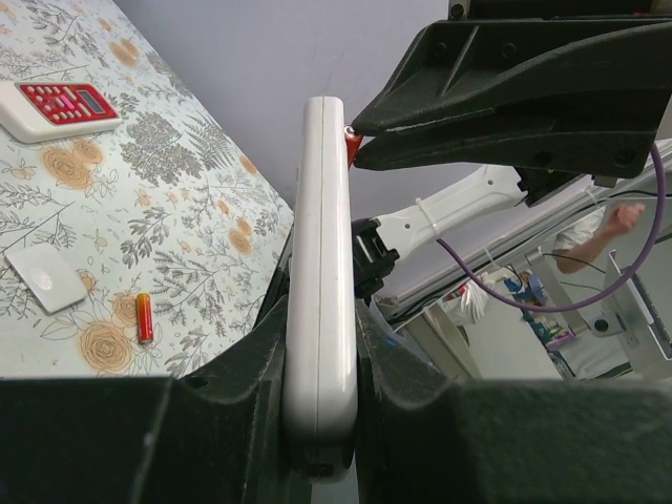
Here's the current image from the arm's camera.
**Question:** Looking at this photo, what's the depth of the spot at (247, 376)?
A) 8.0 centimeters B) 3.7 centimeters
**Answer:** A

**Question:** Work out how far the spot at (377, 106) is from the camera's viewpoint.
A) 15.8 centimeters B) 26.3 centimeters
**Answer:** A

**Question:** Give the depth of the spot at (33, 168) relative to the camera.
A) 32.9 centimeters B) 18.5 centimeters
**Answer:** A

**Question:** Relative to the camera, is the spot at (572, 270) farther off than the spot at (77, 227)?
A) Yes B) No
**Answer:** A

**Question:** Of the spot at (266, 282) and the spot at (228, 470), is the latter farther from the camera?
A) Yes B) No
**Answer:** B

